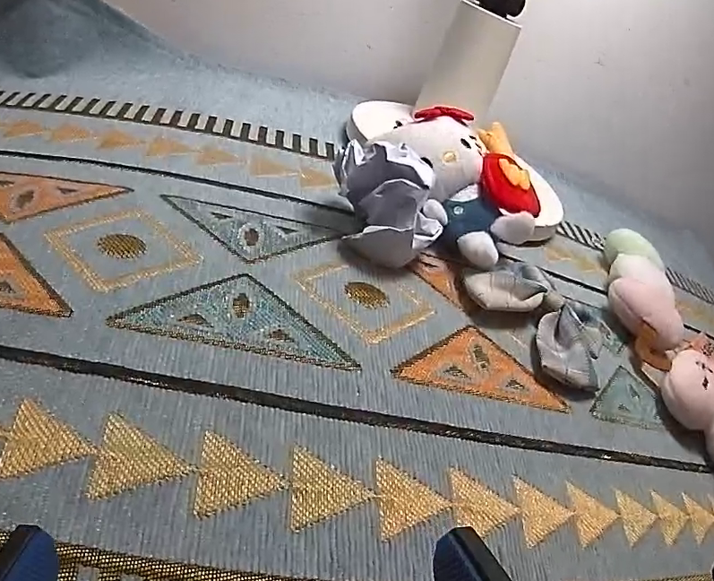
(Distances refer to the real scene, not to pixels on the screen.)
distance point 88,498 to point 359,406: 89 millimeters
distance point 511,274 to point 230,153: 154 millimeters
distance point 529,422 to point 102,81: 317 millimeters
depth at point 461,575: 99 millimeters
point 529,422 vs point 88,498 closest: Point 88,498
distance camera to point 230,153: 281 millimeters
point 511,274/point 359,406 farther from lens: Point 511,274
